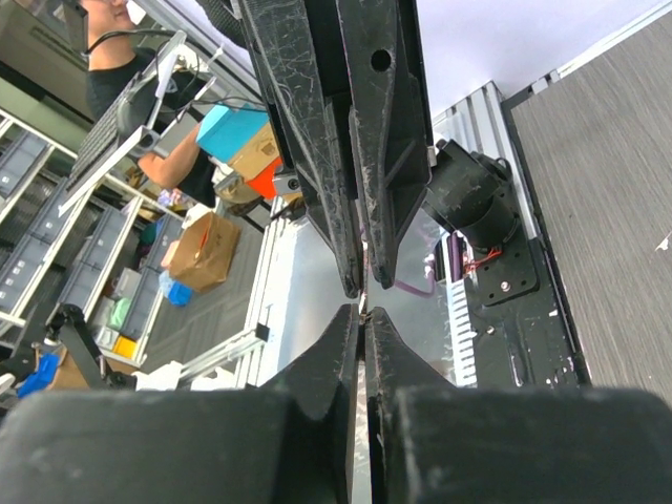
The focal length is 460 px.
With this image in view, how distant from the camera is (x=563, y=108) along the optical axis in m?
0.59

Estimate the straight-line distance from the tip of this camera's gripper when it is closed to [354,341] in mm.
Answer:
43

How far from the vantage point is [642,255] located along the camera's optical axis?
41.5 centimetres

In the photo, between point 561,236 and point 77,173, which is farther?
point 77,173

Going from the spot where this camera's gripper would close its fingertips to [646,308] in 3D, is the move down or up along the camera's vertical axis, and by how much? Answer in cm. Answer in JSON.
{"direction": "down", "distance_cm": 3.1}

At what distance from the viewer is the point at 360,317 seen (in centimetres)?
12.7

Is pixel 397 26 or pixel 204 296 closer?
pixel 397 26

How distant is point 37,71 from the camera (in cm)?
402.0

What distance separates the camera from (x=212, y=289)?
3374 mm

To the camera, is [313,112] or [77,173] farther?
[77,173]

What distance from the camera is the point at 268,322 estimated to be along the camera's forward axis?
0.85 m

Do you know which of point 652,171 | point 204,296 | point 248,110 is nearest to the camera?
point 652,171

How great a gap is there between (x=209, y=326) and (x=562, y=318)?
2871mm

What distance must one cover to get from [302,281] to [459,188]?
436 millimetres

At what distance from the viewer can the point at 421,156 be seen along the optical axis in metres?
0.20

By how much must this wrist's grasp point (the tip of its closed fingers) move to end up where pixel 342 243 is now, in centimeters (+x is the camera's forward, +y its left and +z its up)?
(0.4, 0.6, 2.3)

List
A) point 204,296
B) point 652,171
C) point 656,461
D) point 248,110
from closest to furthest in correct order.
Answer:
point 656,461 → point 652,171 → point 248,110 → point 204,296

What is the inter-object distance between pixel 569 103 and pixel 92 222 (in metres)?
4.09

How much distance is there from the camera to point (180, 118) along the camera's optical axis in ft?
2.57

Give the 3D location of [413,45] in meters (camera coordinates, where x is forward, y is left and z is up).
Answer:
(0.192, -0.033, 0.088)

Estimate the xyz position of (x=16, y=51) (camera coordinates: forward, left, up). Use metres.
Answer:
(3.946, 2.636, 1.655)

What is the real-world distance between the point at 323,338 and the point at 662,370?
0.38 m

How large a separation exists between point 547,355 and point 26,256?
3807mm

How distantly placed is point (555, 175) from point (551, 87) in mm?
169

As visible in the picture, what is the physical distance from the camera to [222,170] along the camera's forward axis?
143.6 centimetres

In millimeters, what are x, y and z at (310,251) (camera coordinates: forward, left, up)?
(873, 47, 1)

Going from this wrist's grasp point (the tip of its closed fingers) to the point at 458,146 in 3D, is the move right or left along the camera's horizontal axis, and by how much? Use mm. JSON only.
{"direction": "right", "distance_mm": 119}
